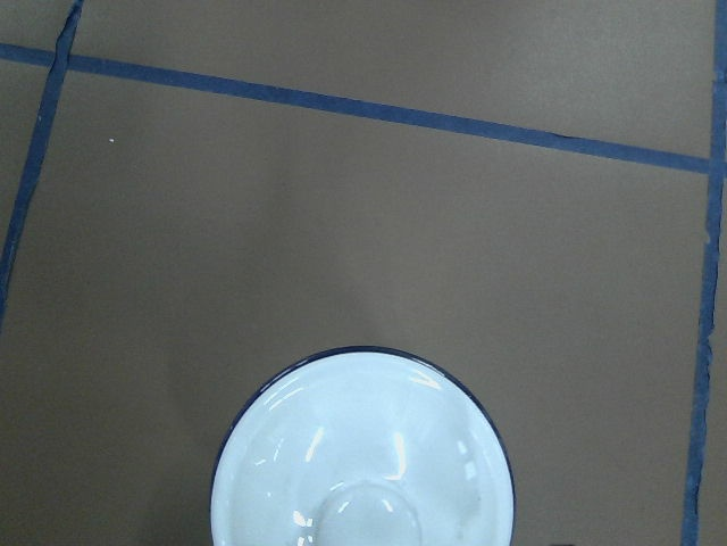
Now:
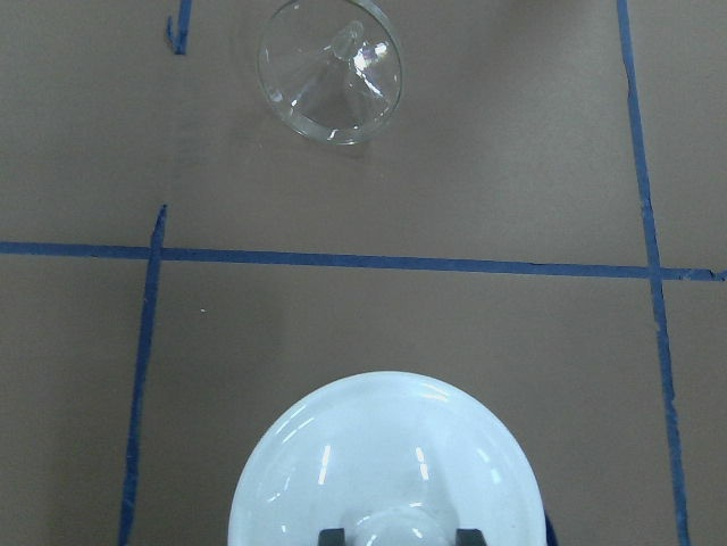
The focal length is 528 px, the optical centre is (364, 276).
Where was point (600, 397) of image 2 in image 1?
[616, 318]
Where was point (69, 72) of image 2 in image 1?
out of view
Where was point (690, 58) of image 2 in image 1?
out of view
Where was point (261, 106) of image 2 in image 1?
out of view
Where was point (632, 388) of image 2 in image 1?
[660, 312]
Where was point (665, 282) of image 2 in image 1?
[724, 181]
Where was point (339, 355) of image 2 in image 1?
[283, 221]
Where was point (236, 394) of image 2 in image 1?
[143, 252]
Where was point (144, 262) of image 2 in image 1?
[45, 69]
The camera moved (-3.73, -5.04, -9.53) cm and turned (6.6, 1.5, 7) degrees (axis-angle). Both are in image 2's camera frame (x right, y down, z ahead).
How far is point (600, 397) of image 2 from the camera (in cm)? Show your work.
Match in image 1: (616, 318)
Lens distortion: small
Corrected for the turn = (616, 318) rotated by (-6.6, -1.5, -7) degrees = (609, 349)
Parallax in y = 349 - 397 = -48 px
Pixels from centre = 349 - 276 = 73 px
Depth = (focal length · move down - pixels from centre · move ahead) / parallax = (528 · (-5.04) - 73 · (-9.53)) / (-48) = (-2661.12 - (-695.69)) / (-48) = -1965.43 / (-48) = 40.9 cm
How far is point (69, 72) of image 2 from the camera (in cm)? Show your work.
Match in image 1: out of view, so can't triangulate
Estimated depth ≈ 44.5 cm
